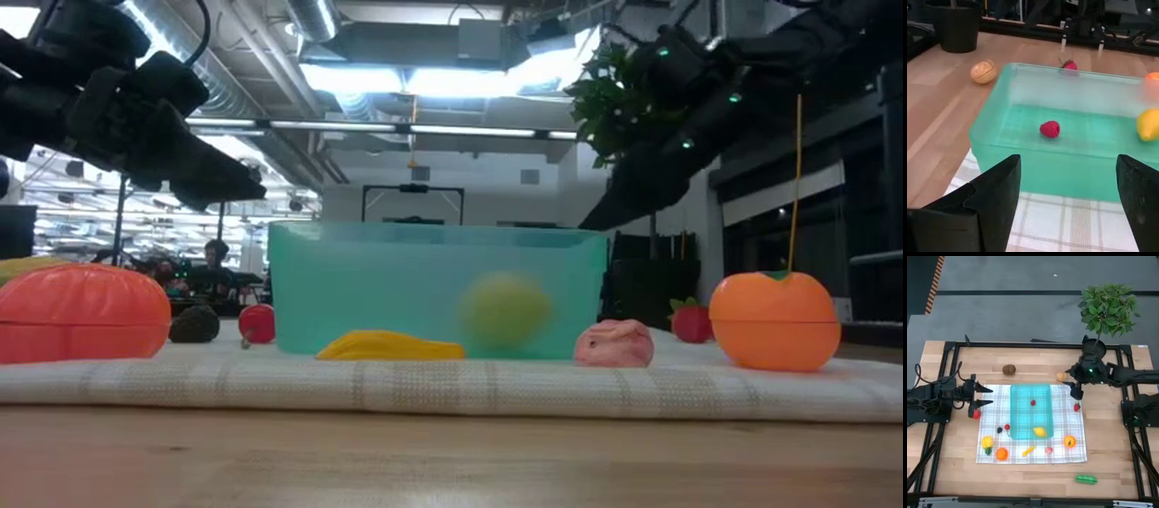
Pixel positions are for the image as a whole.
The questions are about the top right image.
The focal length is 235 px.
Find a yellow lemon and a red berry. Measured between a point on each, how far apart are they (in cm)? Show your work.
Yellow lemon: pixel (1152, 125), depth ≈ 32.0 cm
Red berry: pixel (1049, 128), depth ≈ 30.9 cm
Difference in the image plane ≈ 14.2 cm
Depth difference = 32.0 - 30.9 = 1.1 cm
Straight-line distance = √(difference in the image plane² + depth difference²) = √(14.2² + 1.1²) = 14.2 cm
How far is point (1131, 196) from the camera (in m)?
0.088
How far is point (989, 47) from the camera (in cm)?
59.5
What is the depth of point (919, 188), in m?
0.238
